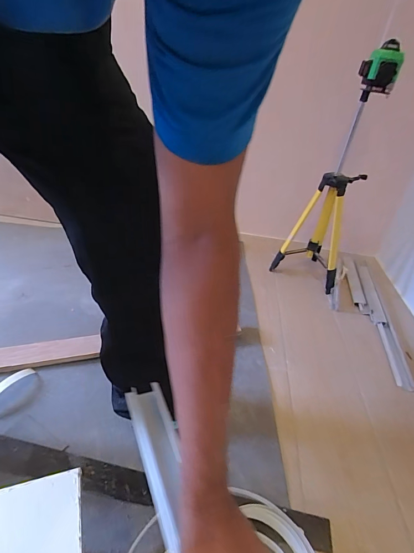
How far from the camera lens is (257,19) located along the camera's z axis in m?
0.193

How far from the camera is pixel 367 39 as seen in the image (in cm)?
109.0

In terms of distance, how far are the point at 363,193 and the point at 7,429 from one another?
1.471 m

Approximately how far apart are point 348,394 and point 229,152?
2.746 ft

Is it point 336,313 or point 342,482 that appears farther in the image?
point 336,313

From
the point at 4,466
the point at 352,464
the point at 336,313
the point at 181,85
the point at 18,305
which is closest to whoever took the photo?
the point at 181,85

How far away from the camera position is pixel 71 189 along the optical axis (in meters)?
0.500

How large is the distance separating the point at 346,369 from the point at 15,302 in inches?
41.03

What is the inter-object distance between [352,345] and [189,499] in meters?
0.879

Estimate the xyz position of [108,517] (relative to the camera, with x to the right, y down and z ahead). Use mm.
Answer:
(-181, 443, 593)

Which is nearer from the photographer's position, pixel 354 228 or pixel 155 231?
pixel 155 231

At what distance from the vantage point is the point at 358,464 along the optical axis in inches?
28.31

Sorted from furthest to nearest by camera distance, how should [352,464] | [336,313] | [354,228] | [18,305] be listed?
[354,228]
[336,313]
[18,305]
[352,464]

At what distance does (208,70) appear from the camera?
0.215 metres

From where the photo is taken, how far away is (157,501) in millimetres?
347

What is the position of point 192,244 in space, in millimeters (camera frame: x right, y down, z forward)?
(-14, -31, 314)

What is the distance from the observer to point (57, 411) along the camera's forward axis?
2.456 feet

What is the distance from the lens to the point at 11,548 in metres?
0.346

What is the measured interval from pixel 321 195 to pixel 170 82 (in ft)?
3.444

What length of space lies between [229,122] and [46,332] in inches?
35.83

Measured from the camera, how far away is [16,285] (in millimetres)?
1080

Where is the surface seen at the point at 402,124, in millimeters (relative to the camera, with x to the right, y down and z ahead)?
(770, -600, 1271)

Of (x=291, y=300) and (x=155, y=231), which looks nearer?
(x=155, y=231)
